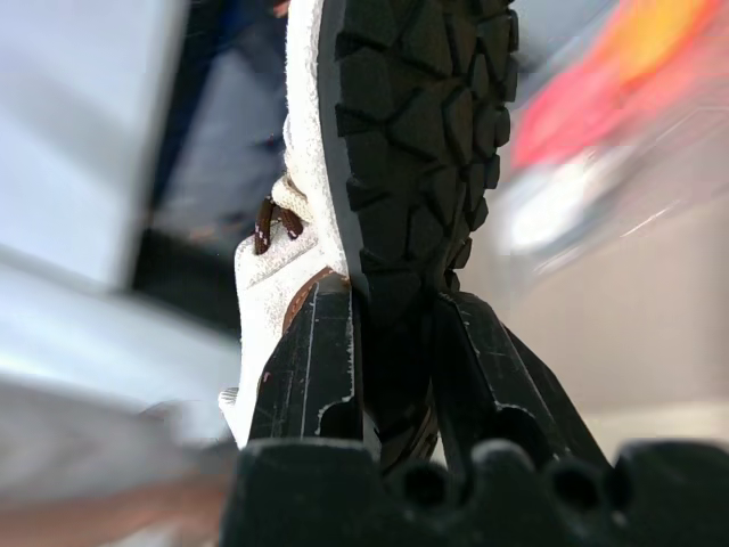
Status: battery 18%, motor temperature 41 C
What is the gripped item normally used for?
It is worn on a foot for walking.
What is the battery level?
The battery level is 18%.
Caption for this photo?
Gripper holding a white shoe with a black sole
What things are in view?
Black gripper jaws, a shoe, blurry red-orange object, blurry background
Can you tell if point (319, 374) is closer to the camera than point (473, 97)?
yes
Which is the more distant of point (633, 89) and the point located at (387, 149)?
point (633, 89)
Please compute the straight-line distance between the point located at (387, 149) and point (484, 130). [cm]
3
Which is nearer in depth, point (484, 130) or point (391, 39)?
point (391, 39)
